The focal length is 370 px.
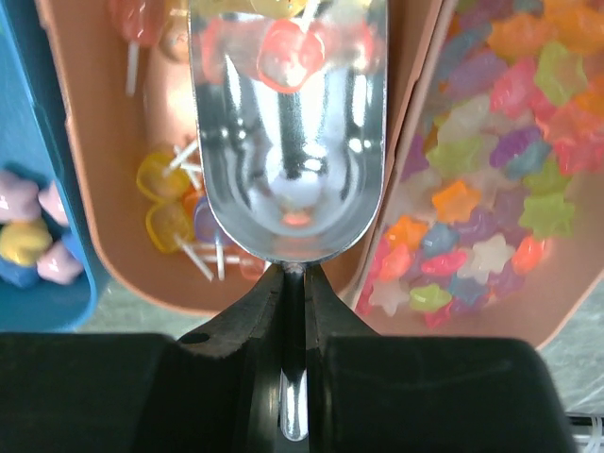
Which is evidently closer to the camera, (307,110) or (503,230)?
(307,110)

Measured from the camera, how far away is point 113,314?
220mm

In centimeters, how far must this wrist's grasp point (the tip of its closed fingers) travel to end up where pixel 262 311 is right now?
5.8

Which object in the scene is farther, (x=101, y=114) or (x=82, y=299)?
(x=82, y=299)

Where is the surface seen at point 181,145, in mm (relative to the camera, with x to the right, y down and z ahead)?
(-52, -32, 152)

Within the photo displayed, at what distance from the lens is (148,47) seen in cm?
13.0

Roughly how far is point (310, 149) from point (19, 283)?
0.528 feet

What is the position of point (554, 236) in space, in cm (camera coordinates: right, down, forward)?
(11.4, 0.5, 17.1)

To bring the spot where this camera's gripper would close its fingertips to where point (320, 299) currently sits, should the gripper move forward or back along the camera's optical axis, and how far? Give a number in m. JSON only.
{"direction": "back", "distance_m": 0.047}

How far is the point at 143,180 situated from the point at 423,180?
11.8 centimetres

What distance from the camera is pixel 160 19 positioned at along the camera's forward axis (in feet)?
0.41

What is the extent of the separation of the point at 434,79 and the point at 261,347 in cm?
10.5

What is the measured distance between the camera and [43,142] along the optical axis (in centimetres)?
11.2

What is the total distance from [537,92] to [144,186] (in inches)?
6.16

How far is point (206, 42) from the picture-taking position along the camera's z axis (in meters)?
0.11

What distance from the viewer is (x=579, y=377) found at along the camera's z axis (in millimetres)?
270

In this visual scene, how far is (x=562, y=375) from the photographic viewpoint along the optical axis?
26.9 cm

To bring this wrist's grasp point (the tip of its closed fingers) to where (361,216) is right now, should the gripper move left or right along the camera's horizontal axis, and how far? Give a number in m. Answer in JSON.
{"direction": "right", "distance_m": 0.023}

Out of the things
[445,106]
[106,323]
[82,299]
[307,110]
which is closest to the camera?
[307,110]

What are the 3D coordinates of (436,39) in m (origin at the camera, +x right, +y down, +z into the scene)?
(0.034, -0.050, 0.100)

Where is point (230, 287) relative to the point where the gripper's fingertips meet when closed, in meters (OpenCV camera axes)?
(-0.031, 0.010, 0.021)

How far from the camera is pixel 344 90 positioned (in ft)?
0.36

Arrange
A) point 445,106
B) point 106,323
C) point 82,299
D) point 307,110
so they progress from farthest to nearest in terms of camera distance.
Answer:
point 106,323 → point 82,299 → point 445,106 → point 307,110

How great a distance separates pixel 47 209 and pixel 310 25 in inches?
5.27

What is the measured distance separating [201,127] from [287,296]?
0.06 metres

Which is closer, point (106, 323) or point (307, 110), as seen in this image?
point (307, 110)

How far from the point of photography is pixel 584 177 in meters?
0.16
